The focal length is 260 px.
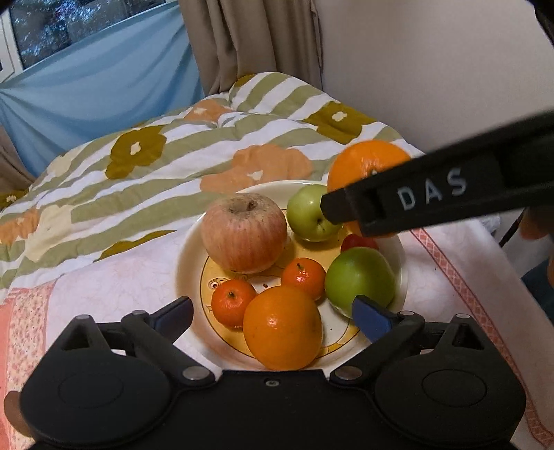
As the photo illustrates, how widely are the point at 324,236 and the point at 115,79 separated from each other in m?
1.379

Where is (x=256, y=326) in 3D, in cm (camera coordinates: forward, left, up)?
(15.5, 1.0, -5.4)

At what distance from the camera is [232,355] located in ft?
0.575

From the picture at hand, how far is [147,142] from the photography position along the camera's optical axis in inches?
29.26

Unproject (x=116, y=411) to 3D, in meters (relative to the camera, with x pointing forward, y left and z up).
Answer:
(0.041, 0.035, -0.038)

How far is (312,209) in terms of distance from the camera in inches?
8.62

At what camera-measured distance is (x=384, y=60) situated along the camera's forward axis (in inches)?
29.49

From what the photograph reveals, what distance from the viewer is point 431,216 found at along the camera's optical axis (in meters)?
0.060

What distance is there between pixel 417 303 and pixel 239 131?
0.694 metres

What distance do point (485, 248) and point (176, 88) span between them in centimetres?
144.4

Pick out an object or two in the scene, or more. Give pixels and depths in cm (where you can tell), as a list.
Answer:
- red apple (243, 231): 18.9 cm
- cream plate (188, 256): 23.1 cm
- pink patterned cloth (114, 287): 24.7 cm
- wall (432, 69): 57.9 cm
- large orange (282, 329): 15.2 cm
- small red fruit (358, 241)

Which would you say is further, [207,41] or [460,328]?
[207,41]

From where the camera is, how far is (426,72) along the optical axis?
0.614 meters

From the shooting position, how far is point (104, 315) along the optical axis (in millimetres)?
225

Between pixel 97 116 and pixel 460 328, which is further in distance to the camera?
pixel 97 116

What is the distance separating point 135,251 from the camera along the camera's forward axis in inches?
11.15

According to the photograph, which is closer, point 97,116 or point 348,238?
point 348,238

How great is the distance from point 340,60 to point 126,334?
4.340 ft
